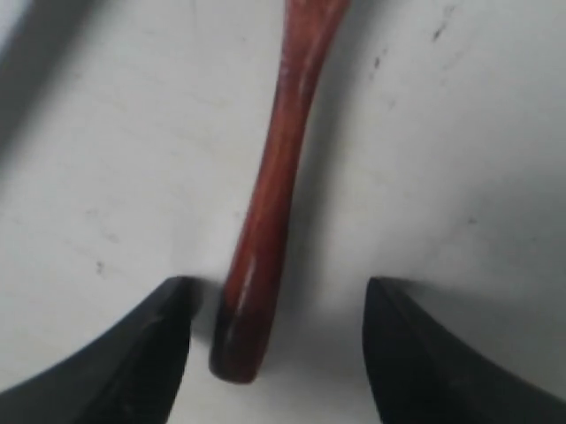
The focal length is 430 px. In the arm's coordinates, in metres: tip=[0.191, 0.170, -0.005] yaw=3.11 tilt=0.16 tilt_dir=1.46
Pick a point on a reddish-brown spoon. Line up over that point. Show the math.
Reddish-brown spoon: at (248, 302)
Going straight down, the gripper lands at: (279, 309)
Offset right in the image ~ -0.008 m
Offset up in the image ~ 0.009 m
Image right, in the arm's axes = (cos(yaw), sin(yaw)) = (cos(3.11), sin(3.11)) = (-1.000, 0.032)
Image up, in the arm's axes = (-sin(yaw), cos(yaw)) = (-0.032, -1.000)
Move = offset right * image right + offset up * image up = -0.008 * (-1.000, 0.032) + 0.009 * (-0.032, -1.000) = (0.008, -0.009) m
Goal = tip + move = (0.191, 0.170) + (0.008, -0.009) = (0.199, 0.161) m
Length of the move = sqrt(0.008**2 + (-0.009)**2) = 0.012 m
Lined up before moving (within 0.02 m)? 0.012 < 0.02, so yes
